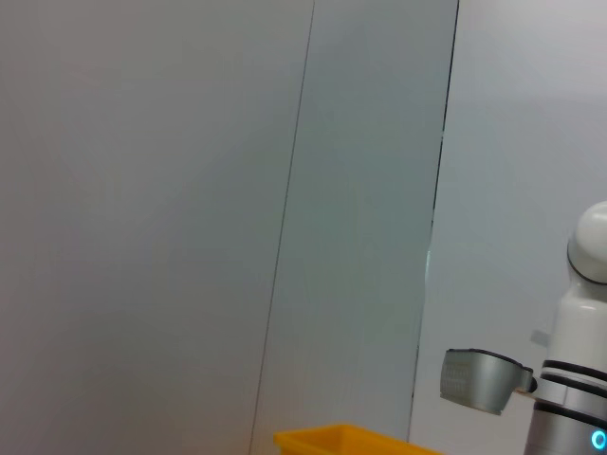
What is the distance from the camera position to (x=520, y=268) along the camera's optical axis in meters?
0.947

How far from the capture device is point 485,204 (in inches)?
39.28

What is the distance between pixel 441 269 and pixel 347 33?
0.448 m

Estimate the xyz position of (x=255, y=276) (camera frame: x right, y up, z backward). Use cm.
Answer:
(-4.9, -5.4, -67.8)

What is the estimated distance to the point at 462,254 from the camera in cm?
100.6

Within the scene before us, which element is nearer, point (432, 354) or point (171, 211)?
point (171, 211)

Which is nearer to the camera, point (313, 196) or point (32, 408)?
point (32, 408)

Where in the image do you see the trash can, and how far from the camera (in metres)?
(341, 441), 0.725 metres

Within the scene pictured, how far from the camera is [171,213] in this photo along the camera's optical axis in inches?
22.66

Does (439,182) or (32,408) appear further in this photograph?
(439,182)

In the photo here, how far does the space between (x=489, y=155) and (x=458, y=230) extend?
14.0 centimetres

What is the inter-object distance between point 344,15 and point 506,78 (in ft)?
1.221

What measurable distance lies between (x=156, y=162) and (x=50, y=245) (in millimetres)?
129

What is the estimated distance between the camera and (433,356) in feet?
3.293

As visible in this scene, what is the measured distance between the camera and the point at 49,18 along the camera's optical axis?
1.539ft

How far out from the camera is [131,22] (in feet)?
1.731

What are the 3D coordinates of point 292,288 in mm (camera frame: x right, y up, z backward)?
(-6, -75, -734)

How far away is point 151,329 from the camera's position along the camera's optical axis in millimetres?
566
